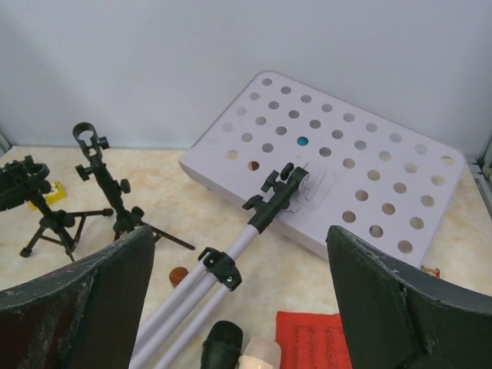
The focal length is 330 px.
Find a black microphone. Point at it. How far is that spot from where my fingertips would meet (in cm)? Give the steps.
Where the fingertips would meet: pixel (240, 232), depth: about 14.9 cm
Black microphone: pixel (223, 344), depth: about 39.4 cm
Ahead = object depth - fingertip depth = 39.4 - 14.9 = 24.5 cm
Right of the fingertips: about -2.7 cm
Down from the fingertips: about 16.7 cm
Total distance = sqrt(ahead^2 + right^2 + down^2) = sqrt(24.5^2 + (-2.7)^2 + 16.7^2) = 29.8 cm
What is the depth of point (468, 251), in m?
0.50
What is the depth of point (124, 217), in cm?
50.2
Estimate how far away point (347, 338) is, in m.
0.12
